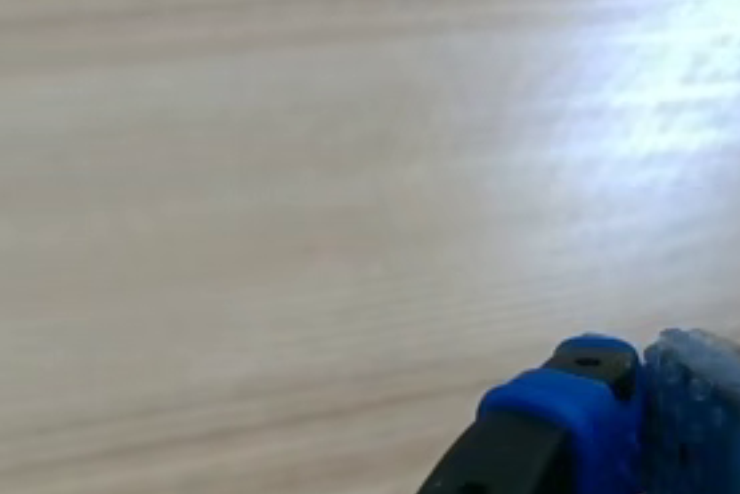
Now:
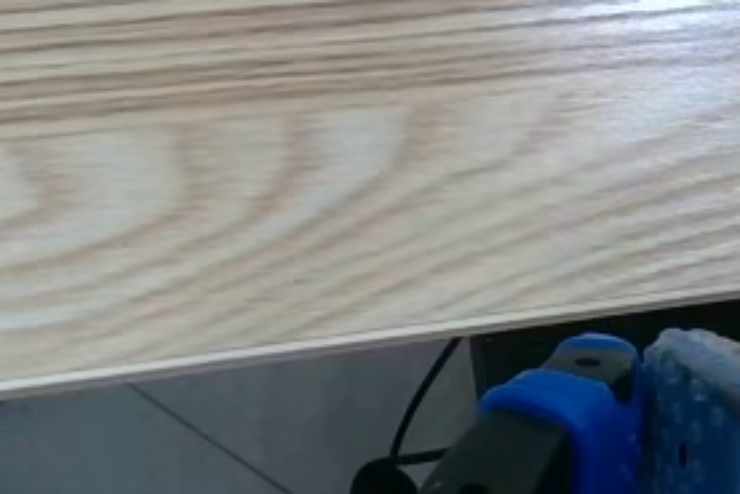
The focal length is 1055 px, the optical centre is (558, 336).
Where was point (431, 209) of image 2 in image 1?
out of view
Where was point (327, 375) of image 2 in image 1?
out of view
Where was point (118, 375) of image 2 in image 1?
out of view
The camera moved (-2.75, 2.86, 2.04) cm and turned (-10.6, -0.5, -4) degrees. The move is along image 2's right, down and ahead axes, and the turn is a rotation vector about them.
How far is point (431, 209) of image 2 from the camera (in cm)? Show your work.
Same point in image 1: out of view, so can't triangulate
Depth by eye ≈ 15.8 cm
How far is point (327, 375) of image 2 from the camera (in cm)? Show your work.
Same point in image 1: out of view, so can't triangulate
Depth by eye ≈ 85.9 cm
